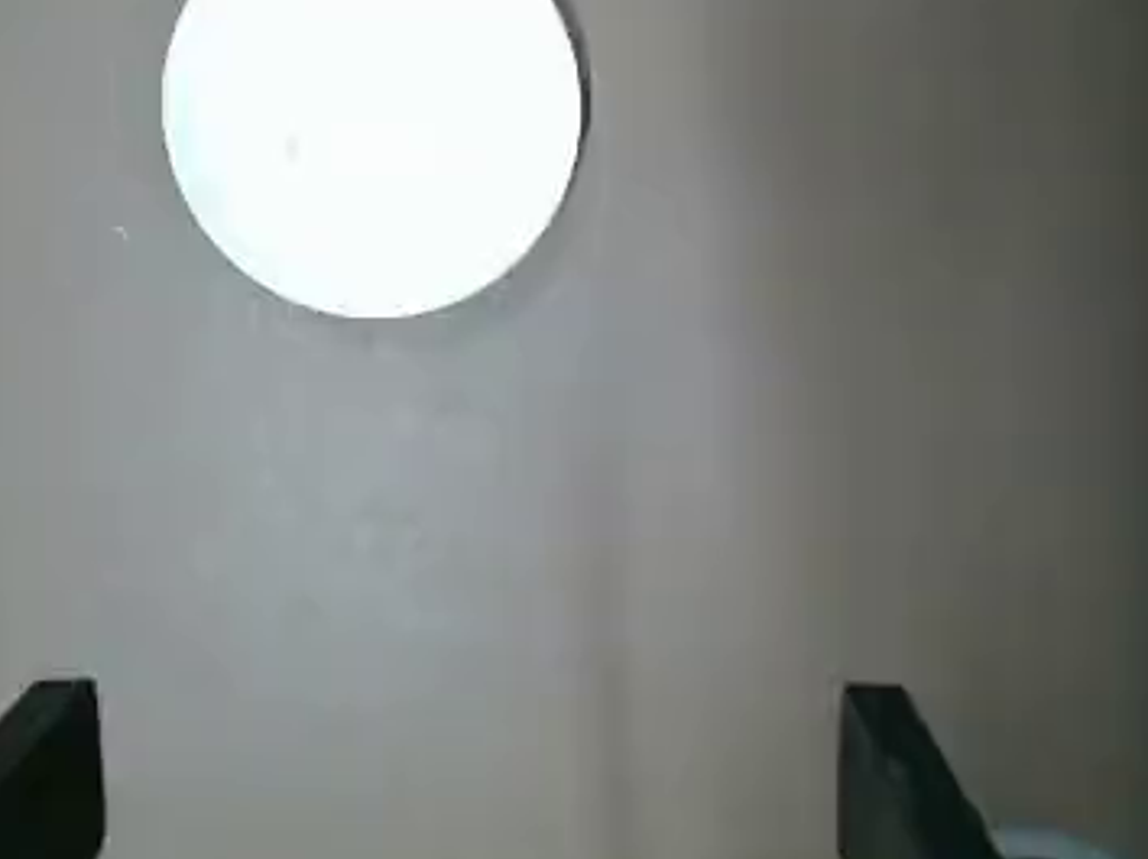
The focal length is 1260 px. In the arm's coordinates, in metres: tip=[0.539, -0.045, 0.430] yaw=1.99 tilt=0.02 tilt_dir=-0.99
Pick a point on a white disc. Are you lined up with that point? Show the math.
White disc: pixel (368, 66)
Spot straight below the gripper: (557, 285)
Gap right in the picture ≈ -0.085 m
Gap up in the picture ≈ 0.101 m
Picture right, in the arm's axes = (cos(yaw), sin(yaw)) = (cos(1.99), sin(1.99)) = (-0.407, 0.913)
Picture up, in the arm's axes = (-sin(yaw), cos(yaw)) = (-0.913, -0.407)
Move = gap right × picture right + gap up × picture up = -0.085 × (-0.407, 0.913) + 0.101 × (-0.913, -0.407) = (-0.058, -0.119) m
Goal = tip + move = (0.539, -0.045) + (-0.058, -0.119) = (0.481, -0.164) m
Length of the move = √((-0.058)² + (-0.119)²) = 0.132 m
Lined up (within 0.02 m)? 0.132 ≥ 0.02, so no
